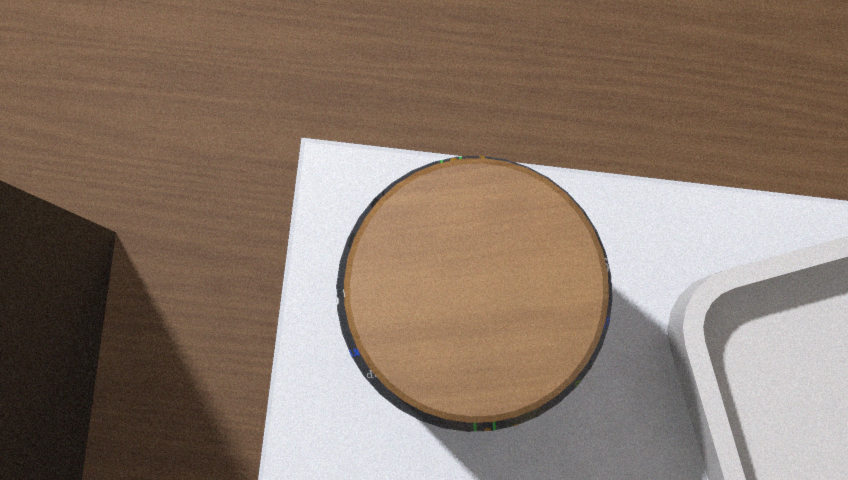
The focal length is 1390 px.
Checking: how far is the jar at pixel (x=474, y=293) from my camera right now? (Unit: m) Number only. Answer: 0.428
camera to pixel (x=793, y=145) distance pls
(Unit: m) Number only. Answer: 1.358
Say the depth of pixel (x=700, y=419). (Unit: m) Number only. Answer: 0.534
Give the 3D distance separating pixel (x=530, y=80) and the jar at pixel (x=474, y=293). (Unit: m) Number only. Answer: 0.955
Check whether the distance from the camera to pixel (x=521, y=196) exceeds 0.2m. True or false? Answer: true
Order pixel (x=289, y=443) and pixel (x=530, y=80) by distance to the camera: which is closest? Answer: pixel (x=289, y=443)
Quick one: depth of pixel (x=248, y=235)? (Unit: m) Number only. Answer: 1.350
Pixel (x=417, y=154) is how far from the camera? (Unit: m) Number only. Answer: 0.565
